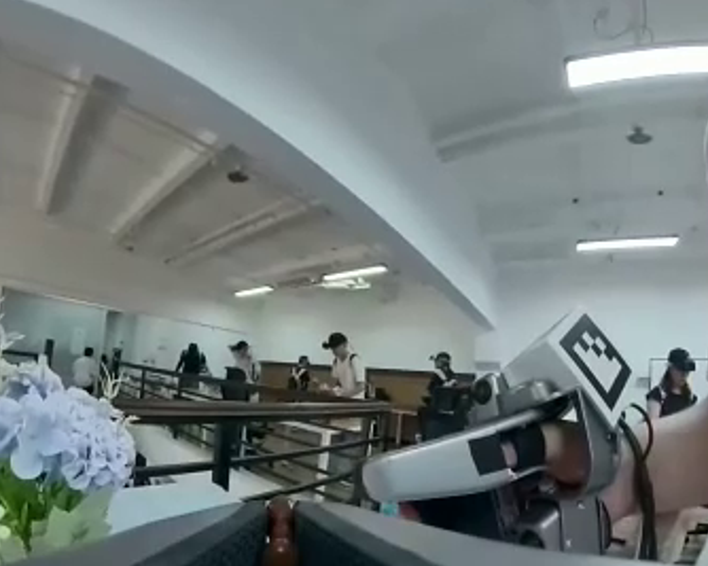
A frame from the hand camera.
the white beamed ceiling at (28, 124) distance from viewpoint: 233cm
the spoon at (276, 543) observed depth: 8cm
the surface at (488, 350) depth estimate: 491cm
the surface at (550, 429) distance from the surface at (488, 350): 523cm
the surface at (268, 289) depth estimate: 549cm
